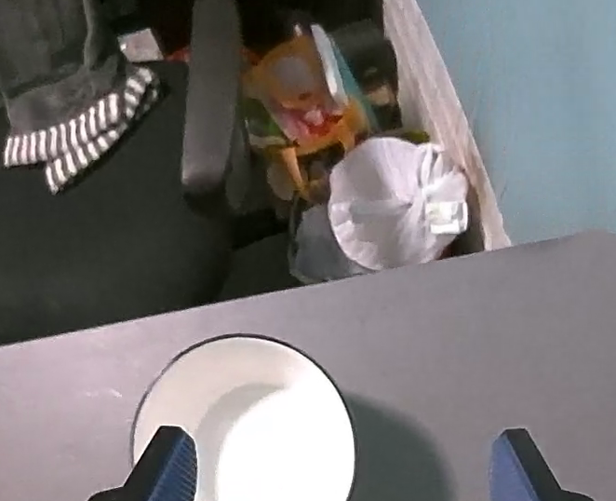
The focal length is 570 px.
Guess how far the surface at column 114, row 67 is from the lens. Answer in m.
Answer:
0.712 m
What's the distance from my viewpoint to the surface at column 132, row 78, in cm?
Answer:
71.0 cm
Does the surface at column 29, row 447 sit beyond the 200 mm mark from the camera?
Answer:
yes
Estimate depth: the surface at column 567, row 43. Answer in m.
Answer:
0.378 m
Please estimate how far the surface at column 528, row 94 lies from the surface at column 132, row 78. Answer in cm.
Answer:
49.2 cm
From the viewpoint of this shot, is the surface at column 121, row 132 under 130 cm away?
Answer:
yes
